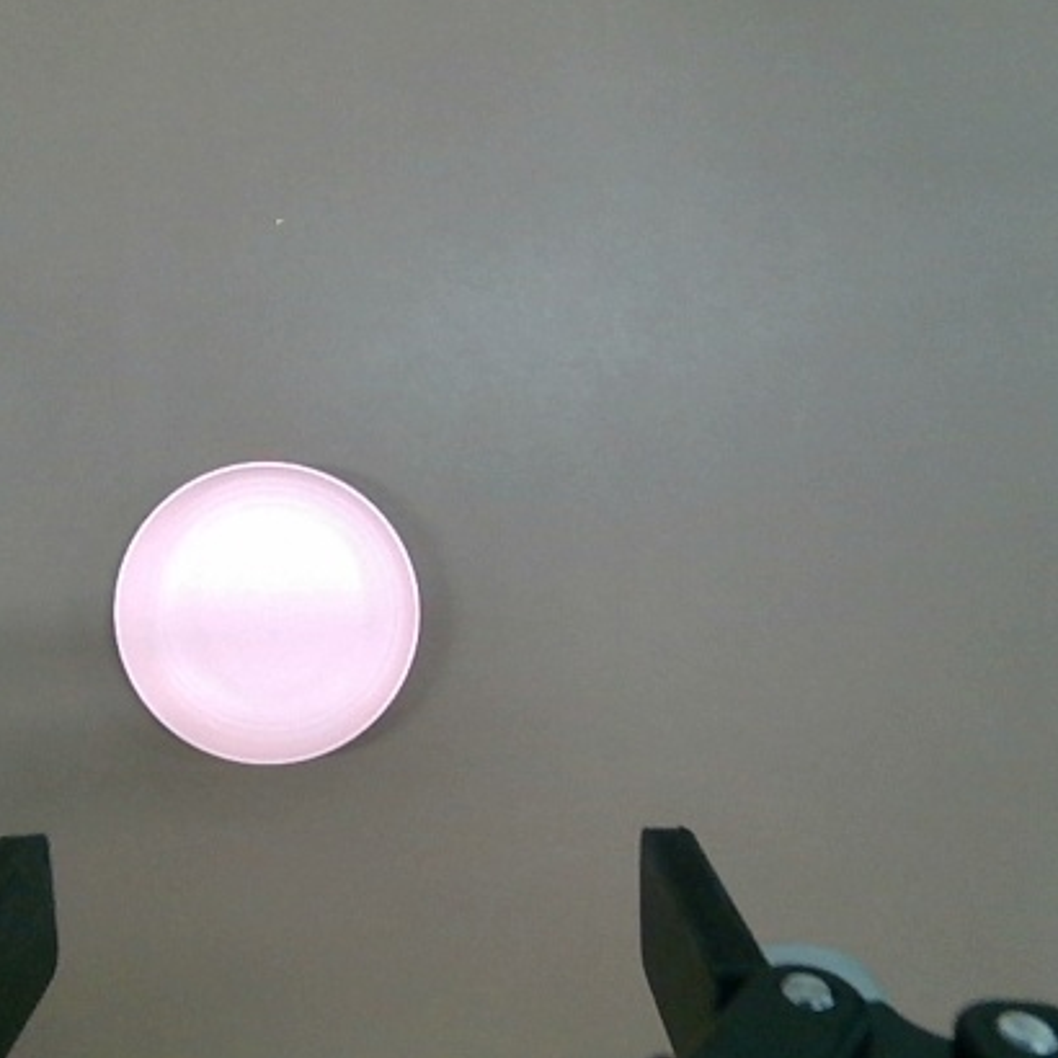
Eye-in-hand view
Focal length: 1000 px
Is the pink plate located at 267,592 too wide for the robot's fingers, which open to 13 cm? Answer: Yep
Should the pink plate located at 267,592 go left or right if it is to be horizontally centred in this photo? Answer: Right
